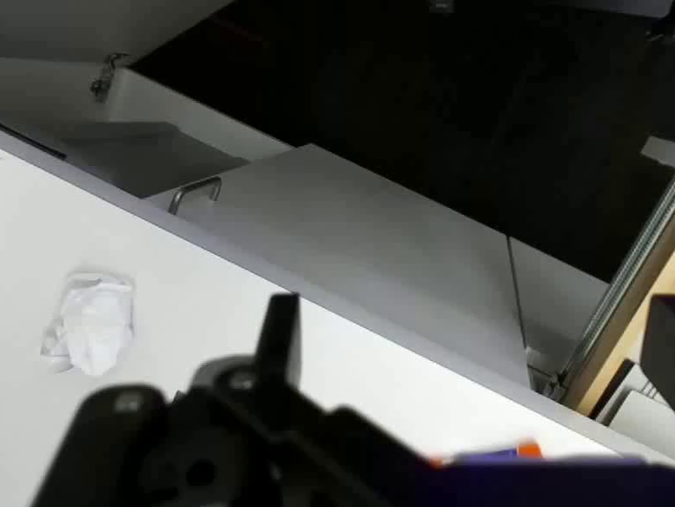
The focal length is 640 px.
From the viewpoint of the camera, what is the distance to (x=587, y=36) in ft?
4.098

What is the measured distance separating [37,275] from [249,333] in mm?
201

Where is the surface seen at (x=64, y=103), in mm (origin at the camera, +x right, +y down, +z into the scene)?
(-505, -279, 1188)

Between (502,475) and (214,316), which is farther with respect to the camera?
(214,316)

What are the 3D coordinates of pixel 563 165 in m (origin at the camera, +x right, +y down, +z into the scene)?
(0.473, -0.184, 1.323)

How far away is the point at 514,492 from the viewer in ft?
0.280

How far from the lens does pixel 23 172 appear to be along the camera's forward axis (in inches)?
21.74

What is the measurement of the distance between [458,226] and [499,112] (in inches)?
12.58

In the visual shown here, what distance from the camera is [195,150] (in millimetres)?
1200

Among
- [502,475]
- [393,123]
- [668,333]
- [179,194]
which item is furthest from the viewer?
[393,123]

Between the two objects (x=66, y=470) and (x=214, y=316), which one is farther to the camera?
(x=214, y=316)

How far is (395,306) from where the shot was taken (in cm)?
65.5

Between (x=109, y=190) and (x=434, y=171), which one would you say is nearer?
(x=109, y=190)

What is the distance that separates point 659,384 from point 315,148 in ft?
3.789

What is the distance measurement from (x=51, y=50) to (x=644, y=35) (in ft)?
3.586

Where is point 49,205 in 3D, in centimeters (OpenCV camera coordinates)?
(-24.8, -4.1, 55.6)

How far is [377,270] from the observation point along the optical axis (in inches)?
29.09

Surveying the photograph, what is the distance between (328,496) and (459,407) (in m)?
0.468

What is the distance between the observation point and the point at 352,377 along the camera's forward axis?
54.7cm

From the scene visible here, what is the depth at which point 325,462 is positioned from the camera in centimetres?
8.7

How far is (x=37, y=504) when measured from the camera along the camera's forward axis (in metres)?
0.086

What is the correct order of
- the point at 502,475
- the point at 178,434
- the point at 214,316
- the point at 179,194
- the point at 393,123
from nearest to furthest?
the point at 502,475 → the point at 178,434 → the point at 214,316 → the point at 179,194 → the point at 393,123

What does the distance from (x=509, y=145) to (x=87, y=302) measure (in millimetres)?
1009
